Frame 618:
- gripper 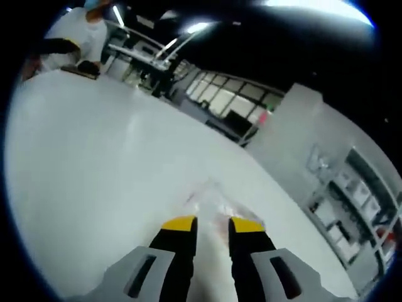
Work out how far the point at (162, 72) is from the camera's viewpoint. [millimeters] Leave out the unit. 448
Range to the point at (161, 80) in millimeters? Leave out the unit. 566
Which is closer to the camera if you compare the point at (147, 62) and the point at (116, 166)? point at (116, 166)
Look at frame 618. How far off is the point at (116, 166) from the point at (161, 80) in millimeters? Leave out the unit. 616
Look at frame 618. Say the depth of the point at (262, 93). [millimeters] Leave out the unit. 3467
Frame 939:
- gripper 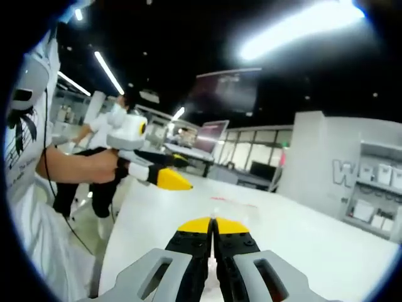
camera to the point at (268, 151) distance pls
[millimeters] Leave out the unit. 3992
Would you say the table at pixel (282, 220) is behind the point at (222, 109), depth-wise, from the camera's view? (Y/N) N
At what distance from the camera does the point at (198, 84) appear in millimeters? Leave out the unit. 962
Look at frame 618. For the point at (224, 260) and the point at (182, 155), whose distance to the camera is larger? point at (182, 155)
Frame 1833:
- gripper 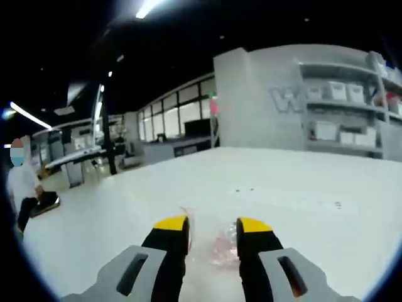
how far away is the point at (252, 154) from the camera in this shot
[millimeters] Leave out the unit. 736
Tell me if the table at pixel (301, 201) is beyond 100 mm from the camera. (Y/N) Y
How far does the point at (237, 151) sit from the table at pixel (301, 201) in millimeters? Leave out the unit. 678
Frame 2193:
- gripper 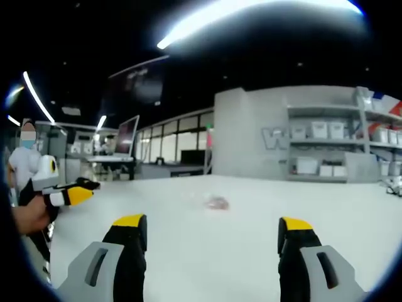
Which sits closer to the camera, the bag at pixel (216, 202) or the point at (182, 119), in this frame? bag at pixel (216, 202)
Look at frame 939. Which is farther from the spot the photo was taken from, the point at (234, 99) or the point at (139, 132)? point at (234, 99)
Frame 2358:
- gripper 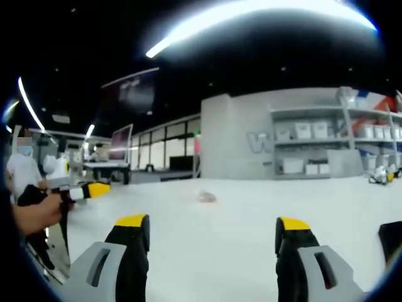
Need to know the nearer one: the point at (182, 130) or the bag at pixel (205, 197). bag at pixel (205, 197)
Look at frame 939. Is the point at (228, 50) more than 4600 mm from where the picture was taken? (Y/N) N
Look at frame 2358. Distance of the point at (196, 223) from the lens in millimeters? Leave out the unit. 275
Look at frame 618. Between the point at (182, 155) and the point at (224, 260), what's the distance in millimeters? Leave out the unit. 190
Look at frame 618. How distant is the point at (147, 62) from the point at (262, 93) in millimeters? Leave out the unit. 3935
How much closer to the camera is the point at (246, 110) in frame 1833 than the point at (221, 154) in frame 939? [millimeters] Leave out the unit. 3486
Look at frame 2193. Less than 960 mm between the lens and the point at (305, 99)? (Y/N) N
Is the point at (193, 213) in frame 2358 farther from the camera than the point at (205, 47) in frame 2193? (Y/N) N
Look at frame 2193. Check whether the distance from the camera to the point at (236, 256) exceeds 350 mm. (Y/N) N
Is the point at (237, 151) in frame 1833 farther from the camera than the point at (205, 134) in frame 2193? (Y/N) N
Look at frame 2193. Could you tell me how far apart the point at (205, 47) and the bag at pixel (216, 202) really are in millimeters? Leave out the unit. 2708
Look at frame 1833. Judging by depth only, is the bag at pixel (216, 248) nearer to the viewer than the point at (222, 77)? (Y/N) Y
